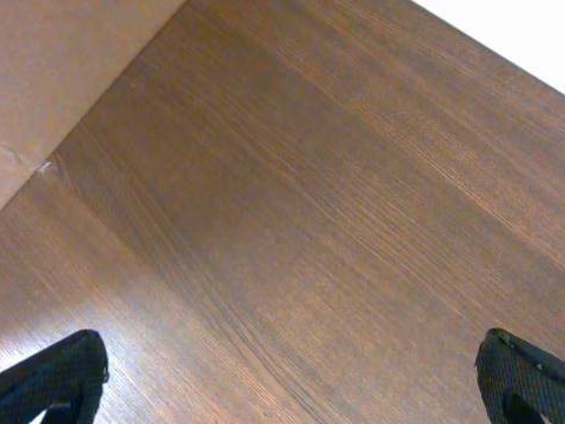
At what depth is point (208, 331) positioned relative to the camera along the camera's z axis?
16.08 inches

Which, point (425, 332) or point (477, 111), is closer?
point (425, 332)

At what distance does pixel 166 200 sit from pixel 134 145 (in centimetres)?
8.4

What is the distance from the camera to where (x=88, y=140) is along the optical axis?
48.2 cm

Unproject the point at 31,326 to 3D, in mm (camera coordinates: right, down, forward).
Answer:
(-290, 133, 448)

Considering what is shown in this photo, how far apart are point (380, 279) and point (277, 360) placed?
0.441ft

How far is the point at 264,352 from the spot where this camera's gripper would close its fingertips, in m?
0.319

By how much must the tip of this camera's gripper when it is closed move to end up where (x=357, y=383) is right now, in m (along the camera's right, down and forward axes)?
(0.071, 0.134, 0.276)

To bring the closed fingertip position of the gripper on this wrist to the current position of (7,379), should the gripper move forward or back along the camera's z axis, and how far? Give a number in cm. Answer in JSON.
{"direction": "back", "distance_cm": 2.6}

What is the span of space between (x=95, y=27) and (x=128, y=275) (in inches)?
10.93

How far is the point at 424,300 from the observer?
374mm

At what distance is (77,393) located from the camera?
0.085 m

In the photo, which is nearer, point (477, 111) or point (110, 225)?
point (477, 111)

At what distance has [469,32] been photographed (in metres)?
0.414

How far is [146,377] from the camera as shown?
1.351 ft

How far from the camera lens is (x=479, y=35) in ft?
1.338

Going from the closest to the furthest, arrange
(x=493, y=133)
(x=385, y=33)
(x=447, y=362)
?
(x=447, y=362) → (x=493, y=133) → (x=385, y=33)

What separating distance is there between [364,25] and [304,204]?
0.224 m

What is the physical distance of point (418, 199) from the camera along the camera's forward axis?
394mm

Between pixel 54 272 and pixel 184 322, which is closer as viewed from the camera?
pixel 184 322

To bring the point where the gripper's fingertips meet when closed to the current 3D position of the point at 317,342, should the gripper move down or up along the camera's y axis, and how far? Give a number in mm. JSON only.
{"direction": "down", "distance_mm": 98}

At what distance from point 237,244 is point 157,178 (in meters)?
0.127

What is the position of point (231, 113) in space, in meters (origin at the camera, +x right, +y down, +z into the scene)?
(-0.060, -0.116, 0.453)

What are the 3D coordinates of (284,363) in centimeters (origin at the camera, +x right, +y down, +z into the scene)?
(0.2, 15.4, 38.8)

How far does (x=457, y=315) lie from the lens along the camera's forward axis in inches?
14.40

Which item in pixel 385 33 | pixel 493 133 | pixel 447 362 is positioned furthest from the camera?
pixel 385 33

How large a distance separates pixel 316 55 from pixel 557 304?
14.31 inches
